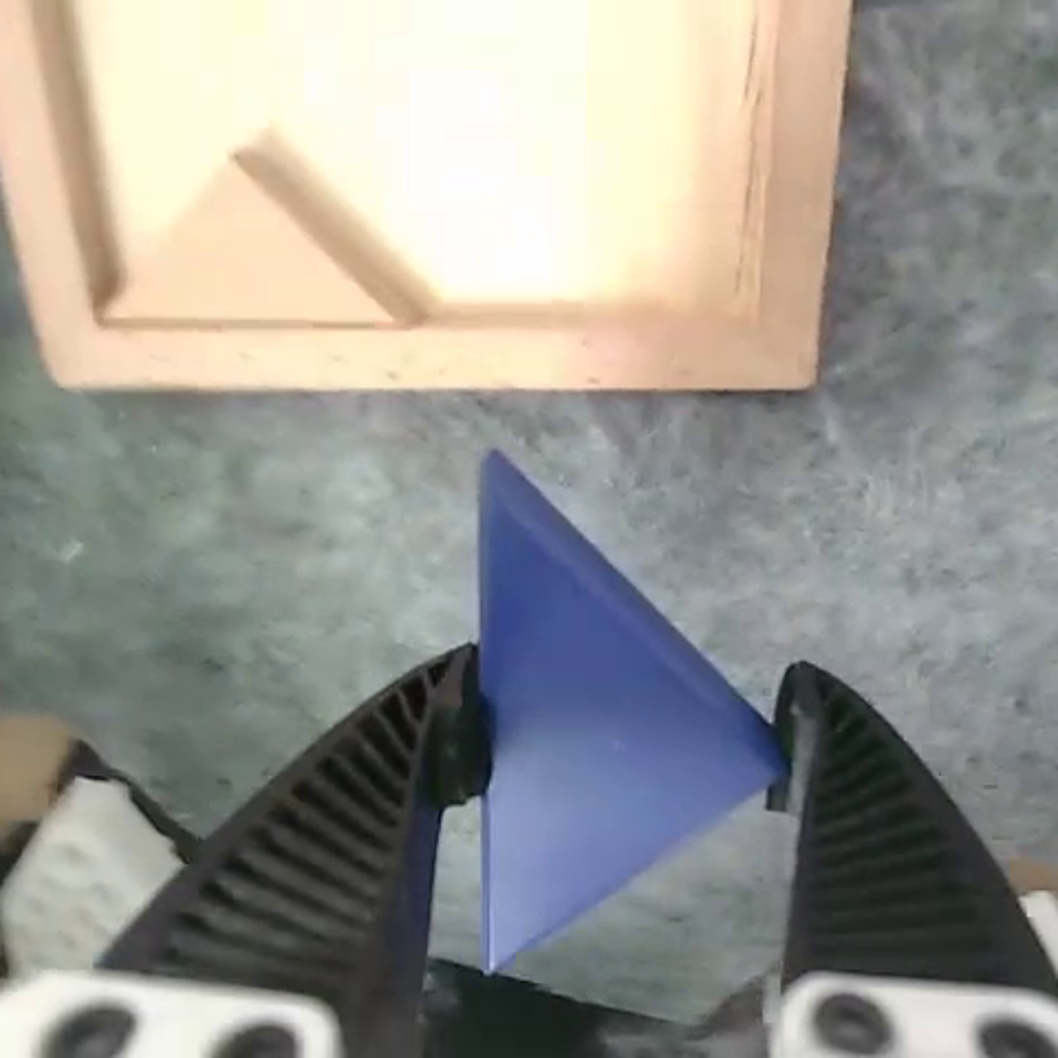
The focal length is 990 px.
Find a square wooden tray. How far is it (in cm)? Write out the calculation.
Pixel: (433, 353)
Edges: (3, 195), (834, 195)
Size in the image = 834 - 3 = 831 px
Real size ≈ 12.6 cm
Distance from the camera = focal length × real size / size in the image = 990 × 12.6 / 831 = 15.0 cm
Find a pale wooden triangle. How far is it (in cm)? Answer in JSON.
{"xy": [245, 254], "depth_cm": 15.5}
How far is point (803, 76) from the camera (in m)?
0.144
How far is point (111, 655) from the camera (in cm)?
19.7
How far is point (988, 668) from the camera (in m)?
0.196
